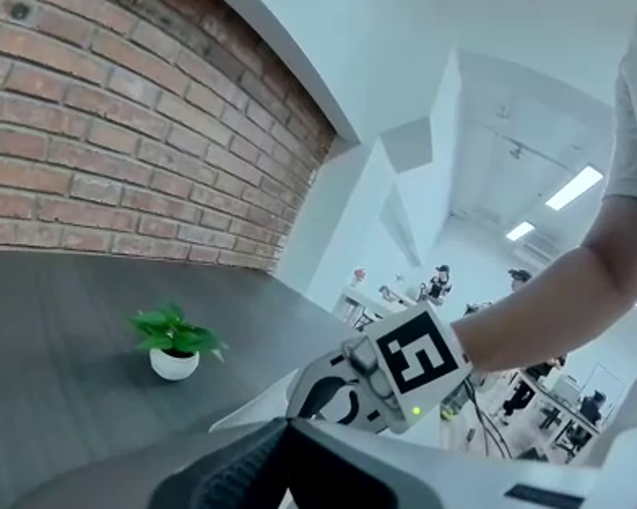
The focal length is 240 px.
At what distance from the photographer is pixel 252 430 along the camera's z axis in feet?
0.270

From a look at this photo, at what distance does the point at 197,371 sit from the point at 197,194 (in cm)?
50.7

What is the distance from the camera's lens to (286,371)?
0.398 meters

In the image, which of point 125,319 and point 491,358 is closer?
point 491,358

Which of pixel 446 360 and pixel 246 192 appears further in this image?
pixel 246 192

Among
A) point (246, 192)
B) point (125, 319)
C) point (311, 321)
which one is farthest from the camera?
point (246, 192)

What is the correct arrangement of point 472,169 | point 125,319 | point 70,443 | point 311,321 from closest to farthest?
1. point 70,443
2. point 125,319
3. point 311,321
4. point 472,169

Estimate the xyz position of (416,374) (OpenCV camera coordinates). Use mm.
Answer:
(81, 92, 176)

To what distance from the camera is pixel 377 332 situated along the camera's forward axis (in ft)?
0.669

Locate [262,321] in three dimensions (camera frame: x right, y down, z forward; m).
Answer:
(-0.130, 0.155, 0.548)

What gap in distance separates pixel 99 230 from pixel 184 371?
433mm

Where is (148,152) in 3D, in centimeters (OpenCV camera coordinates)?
(-37.5, -25.0, 47.3)

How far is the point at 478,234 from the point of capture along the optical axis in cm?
451.4

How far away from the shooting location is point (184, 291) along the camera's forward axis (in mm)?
491

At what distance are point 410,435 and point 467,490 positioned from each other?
436 millimetres

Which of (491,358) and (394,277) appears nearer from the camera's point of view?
(491,358)

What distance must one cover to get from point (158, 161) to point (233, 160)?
9.04 inches

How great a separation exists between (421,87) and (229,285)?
105.2 cm

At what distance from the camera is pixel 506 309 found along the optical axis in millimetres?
240

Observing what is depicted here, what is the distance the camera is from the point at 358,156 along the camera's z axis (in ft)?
3.300

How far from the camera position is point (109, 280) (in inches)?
14.73

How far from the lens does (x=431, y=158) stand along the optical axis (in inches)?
47.16

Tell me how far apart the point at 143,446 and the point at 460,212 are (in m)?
5.538
